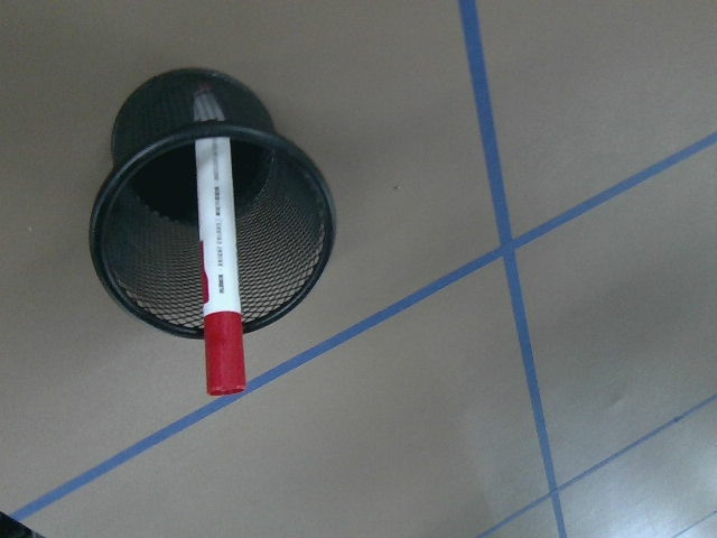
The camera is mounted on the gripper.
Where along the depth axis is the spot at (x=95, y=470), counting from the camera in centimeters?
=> approximately 38 centimeters
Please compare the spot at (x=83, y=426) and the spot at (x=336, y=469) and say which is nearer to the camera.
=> the spot at (x=83, y=426)
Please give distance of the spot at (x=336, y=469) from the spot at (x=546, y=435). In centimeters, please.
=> approximately 24 centimeters
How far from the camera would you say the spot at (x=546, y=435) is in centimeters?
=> approximately 56 centimeters
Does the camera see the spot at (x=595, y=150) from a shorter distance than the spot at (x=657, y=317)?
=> yes
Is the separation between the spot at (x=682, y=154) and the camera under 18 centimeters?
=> no
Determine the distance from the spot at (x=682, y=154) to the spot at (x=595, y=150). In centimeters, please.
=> approximately 9 centimeters
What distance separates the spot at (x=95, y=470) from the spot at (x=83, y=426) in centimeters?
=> approximately 4 centimeters
